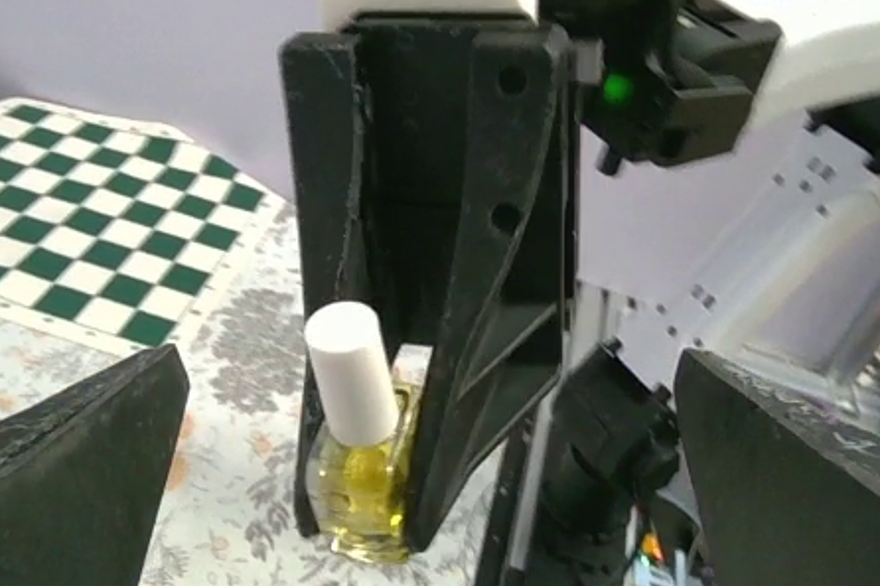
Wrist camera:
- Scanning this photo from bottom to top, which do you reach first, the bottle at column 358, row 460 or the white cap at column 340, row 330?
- the bottle
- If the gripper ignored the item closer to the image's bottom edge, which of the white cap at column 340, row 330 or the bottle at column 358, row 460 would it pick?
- the white cap
